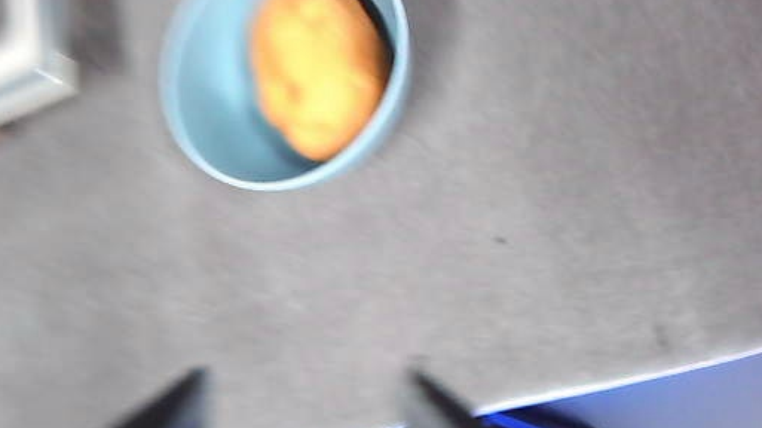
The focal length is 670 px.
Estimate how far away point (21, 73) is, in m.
0.391
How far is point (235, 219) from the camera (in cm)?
37.0
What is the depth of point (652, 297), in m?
0.285
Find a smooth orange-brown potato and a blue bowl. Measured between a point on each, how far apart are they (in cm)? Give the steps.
Smooth orange-brown potato: at (318, 49), depth ≈ 29.4 cm
Blue bowl: at (219, 127), depth ≈ 34.7 cm
Gap across the image ≈ 5.6 cm
Depth gap = 34.7 - 29.4 = 5.3 cm
Straight-line distance = sqrt(gap across the image^2 + depth gap^2) = sqrt(5.6^2 + 5.3^2) = 7.7 cm
